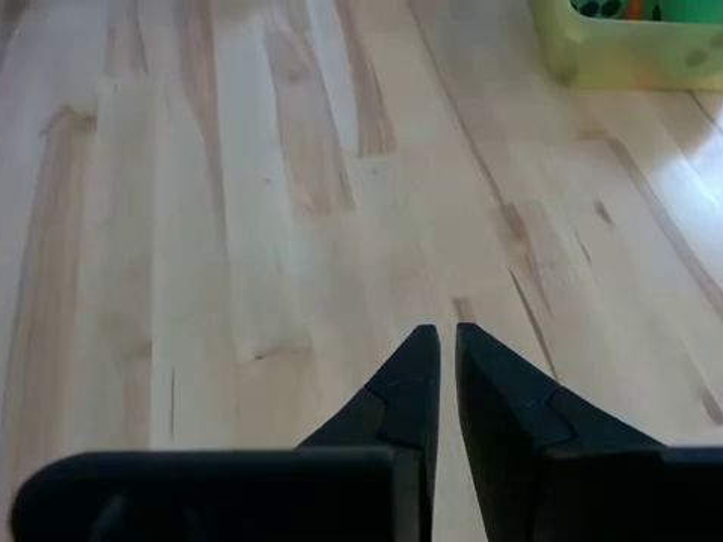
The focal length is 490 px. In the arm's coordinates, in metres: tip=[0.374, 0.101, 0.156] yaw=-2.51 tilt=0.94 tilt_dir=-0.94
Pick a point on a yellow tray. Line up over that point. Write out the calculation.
Yellow tray: pixel (607, 53)
Where the gripper would land: (430, 486)
Offset right in the picture ≈ 0.147 m
Offset up in the picture ≈ 0.311 m
Picture right, in the arm's axes = (cos(yaw), sin(yaw)) = (cos(-2.51), sin(-2.51)) = (-0.807, -0.590)
Picture up, in the arm's axes = (-sin(yaw), cos(yaw)) = (0.590, -0.807)
Move = offset right * picture right + offset up * picture up = 0.147 * (-0.807, -0.590) + 0.311 * (0.590, -0.807) = (0.065, -0.338) m
Target = tip + move = (0.374, 0.101) + (0.065, -0.338) = (0.439, -0.237) m
Distance to move = sqrt(0.065^2 + (-0.338)^2) = 0.344 m
Lined up to begin with (within 0.02 m)? 0.344 >= 0.02, so no
